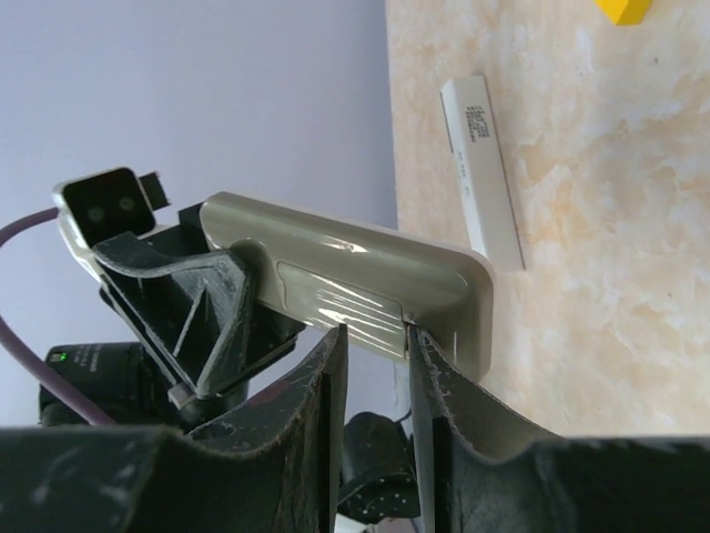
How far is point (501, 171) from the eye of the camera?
1.149ft

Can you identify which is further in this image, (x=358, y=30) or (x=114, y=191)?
(x=358, y=30)

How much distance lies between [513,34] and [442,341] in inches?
10.00

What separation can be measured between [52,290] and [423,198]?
481 millimetres

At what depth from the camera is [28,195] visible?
595 mm

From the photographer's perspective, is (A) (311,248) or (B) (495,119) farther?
(B) (495,119)

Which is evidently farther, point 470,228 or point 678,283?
point 470,228

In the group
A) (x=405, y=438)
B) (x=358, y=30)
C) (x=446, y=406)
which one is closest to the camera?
(x=446, y=406)

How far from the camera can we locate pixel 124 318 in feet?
0.867

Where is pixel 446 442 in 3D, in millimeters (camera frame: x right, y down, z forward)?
(14, 27, 72)

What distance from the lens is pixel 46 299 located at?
0.635 m

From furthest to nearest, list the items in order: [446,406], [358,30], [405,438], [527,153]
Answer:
[358,30] > [405,438] > [527,153] > [446,406]

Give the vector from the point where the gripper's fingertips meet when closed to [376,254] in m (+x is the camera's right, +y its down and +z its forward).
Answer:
(0.000, -0.025, 0.002)

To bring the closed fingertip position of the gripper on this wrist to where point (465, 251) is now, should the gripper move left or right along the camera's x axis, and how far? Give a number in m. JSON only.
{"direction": "right", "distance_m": 0.027}

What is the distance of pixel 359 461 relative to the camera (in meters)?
0.423

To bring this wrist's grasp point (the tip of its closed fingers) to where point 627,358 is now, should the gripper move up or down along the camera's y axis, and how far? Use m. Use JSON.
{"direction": "down", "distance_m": 0.029}

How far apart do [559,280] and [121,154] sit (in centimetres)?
53.1

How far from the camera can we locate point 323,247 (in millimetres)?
162

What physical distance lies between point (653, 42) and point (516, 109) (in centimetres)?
12.0

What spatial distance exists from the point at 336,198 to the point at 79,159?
1.030 feet

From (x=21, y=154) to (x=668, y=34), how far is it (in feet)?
2.118

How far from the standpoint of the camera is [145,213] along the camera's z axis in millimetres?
302

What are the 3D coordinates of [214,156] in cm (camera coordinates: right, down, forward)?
(-17.6, -14.0, 62.1)

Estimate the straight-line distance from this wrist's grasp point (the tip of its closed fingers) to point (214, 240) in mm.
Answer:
90

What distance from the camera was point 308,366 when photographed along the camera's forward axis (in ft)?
0.358

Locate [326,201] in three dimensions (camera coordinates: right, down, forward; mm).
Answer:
(-38, -90, 669)

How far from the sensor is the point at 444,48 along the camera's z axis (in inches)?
16.61
